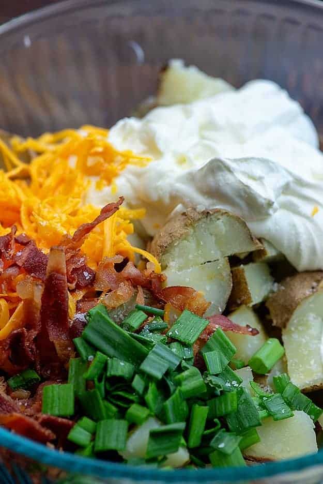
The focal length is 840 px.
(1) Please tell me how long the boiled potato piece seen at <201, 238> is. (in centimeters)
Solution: 3.9cm
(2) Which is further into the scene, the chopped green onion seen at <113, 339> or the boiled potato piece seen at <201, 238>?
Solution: the boiled potato piece
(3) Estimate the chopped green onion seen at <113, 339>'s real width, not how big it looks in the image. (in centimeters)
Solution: 1.0cm
